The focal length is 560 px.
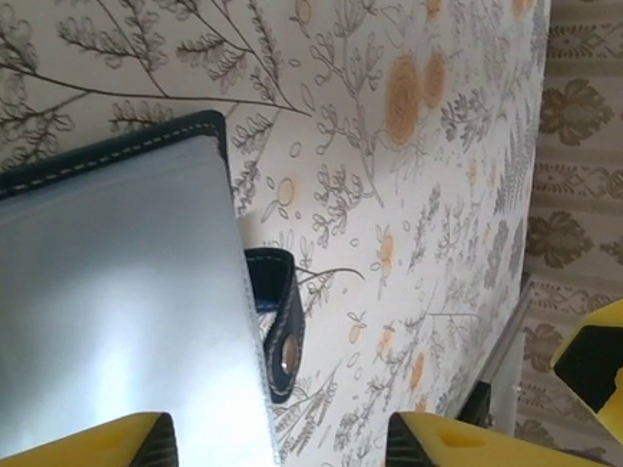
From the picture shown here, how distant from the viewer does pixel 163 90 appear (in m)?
0.124

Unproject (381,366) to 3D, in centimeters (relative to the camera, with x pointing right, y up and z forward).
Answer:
(3.4, -6.5, 27.7)

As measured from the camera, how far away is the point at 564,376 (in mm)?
134

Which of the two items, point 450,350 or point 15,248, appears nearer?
point 15,248

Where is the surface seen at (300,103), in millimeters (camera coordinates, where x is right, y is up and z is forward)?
(-4, 41, 175)

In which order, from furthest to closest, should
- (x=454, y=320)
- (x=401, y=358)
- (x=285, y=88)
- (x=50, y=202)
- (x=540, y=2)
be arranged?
(x=540, y=2) > (x=454, y=320) > (x=401, y=358) > (x=285, y=88) > (x=50, y=202)

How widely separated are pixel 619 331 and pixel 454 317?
259 millimetres

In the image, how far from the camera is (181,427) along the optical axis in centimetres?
12.0

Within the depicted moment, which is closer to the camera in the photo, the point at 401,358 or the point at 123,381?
the point at 123,381

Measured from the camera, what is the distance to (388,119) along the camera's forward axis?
237 mm

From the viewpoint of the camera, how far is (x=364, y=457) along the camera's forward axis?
0.275 m

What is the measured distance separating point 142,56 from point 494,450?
0.099 metres

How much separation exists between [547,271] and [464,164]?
0.347 m

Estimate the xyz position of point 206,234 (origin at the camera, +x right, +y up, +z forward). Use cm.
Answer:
(-2.3, 0.0, 11.9)

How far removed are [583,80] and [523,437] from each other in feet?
1.399

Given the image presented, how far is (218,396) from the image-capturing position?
127 mm

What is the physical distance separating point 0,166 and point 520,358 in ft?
2.199

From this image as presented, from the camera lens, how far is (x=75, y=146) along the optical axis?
106 millimetres

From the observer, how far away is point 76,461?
7.1 cm

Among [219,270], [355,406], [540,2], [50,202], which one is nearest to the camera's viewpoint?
[50,202]

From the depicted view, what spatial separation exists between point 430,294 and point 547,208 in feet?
1.157

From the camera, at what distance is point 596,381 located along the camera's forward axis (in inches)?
5.24

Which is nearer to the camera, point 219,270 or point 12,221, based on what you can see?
point 12,221
